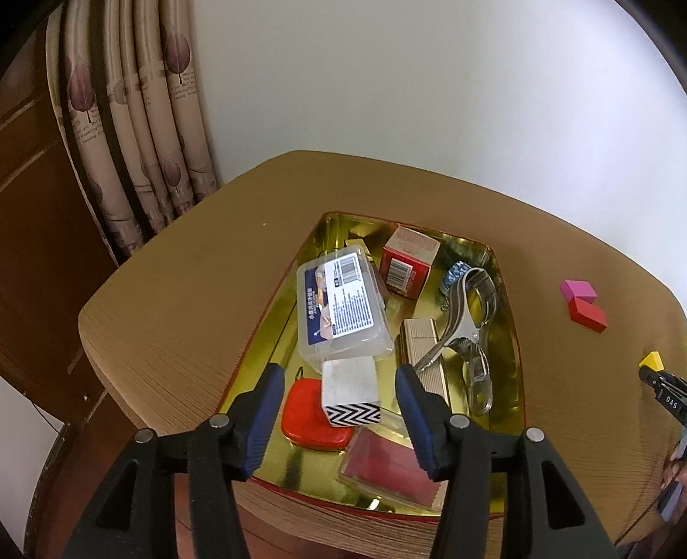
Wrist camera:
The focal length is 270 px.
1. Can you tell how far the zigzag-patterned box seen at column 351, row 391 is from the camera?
0.130 meters
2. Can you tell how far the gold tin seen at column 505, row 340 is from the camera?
0.176 meters
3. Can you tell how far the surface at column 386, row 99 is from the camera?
0.450 meters
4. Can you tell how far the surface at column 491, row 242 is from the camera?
0.352 meters
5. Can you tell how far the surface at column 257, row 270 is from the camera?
0.290 meters
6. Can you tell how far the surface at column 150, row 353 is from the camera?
0.207 meters
